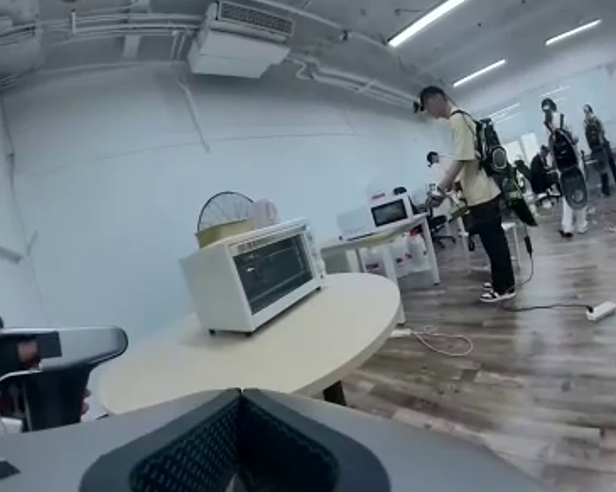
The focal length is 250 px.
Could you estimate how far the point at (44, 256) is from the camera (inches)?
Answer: Roughly 46.7 in.
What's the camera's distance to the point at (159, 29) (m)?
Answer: Its depth is about 1.619 m.
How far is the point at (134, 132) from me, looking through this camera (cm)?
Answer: The camera is 179.8 cm from the point at (134, 132).
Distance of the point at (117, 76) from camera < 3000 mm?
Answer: Yep
